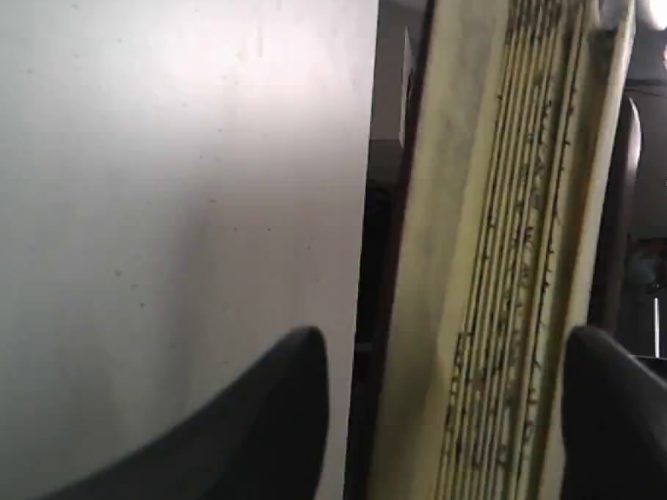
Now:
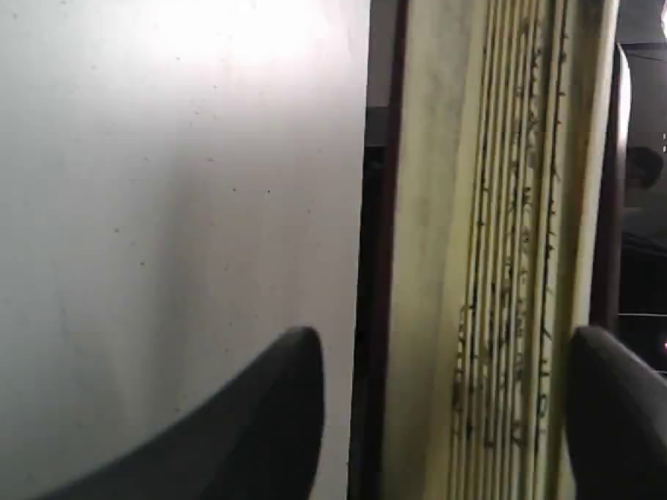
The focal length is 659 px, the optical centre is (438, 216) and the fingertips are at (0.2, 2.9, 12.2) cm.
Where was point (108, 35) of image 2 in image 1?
[118, 84]
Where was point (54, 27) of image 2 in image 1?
[67, 79]
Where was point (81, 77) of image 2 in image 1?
[91, 124]
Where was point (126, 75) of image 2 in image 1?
[134, 121]
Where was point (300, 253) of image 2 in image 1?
[301, 283]
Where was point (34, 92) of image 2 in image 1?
[44, 140]
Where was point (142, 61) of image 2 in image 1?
[150, 108]
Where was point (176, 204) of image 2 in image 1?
[180, 241]
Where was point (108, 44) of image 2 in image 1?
[119, 93]
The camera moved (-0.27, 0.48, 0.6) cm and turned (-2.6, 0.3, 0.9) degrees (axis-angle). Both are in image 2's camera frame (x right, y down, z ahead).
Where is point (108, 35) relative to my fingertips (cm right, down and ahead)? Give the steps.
Same point in image 1: (118, 84)
Lens distortion: small
With the camera's turn undone = (118, 84) rotated by (2.6, -0.3, -0.9) degrees = (108, 57)
Shift in y = 57 − 35 = 22 px
Pixels from centre = 57 − 216 = -159 px
Depth = (focal length × move down − pixels from centre × move ahead) / shift = (659 × 0.48 − (-159) × 0.6) / 22 = (316.32 − (-95.4)) / 22 = 411.72 / 22 = 18.7 cm
Right of the camera = (x − centre x) × depth / focal length = (108 − 438) × 18.7 / 659 = -9.4 cm
Down from the camera = (y − centre y) × depth / focal length = (35 − 216) × 18.7 / 659 = -5.1 cm
Offset = (right, down, depth) − fingertips = (-9.4, -5.1, 18.7) − (0.2, 2.9, 12.2) = (-9.6, -8.0, 6.5) cm
Would closing now pinch that exact spot? no
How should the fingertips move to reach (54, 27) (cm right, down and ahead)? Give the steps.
Same point in image 1: (67, 79)
Lens distortion: small
With the camera's turn undone = (67, 79) rotated by (2.6, -0.3, -0.9) degrees = (56, 53)
Shift in y = 53 − 27 = 26 px
Pixels from centre = 53 − 216 = -163 px
Depth = (focal length × move down − pixels from centre × move ahead) / shift = (659 × 0.48 − (-163) × 0.6) / 26 = (316.32 − (-97.8)) / 26 = 414.12 / 26 = 15.9 cm
Right of the camera = (x − centre x) × depth / focal length = (54 − 438) × 15.9 / 659 = -9.3 cm
Down from the camera = (y − centre y) × depth / focal length = (27 − 216) × 15.9 / 659 = -4.6 cm
Offset = (right, down, depth) − fingertips = (-9.3, -4.6, 15.9) − (0.2, 2.9, 12.2) = (-9.5, -7.5, 3.7) cm
Would closing now pinch that exact spot? no
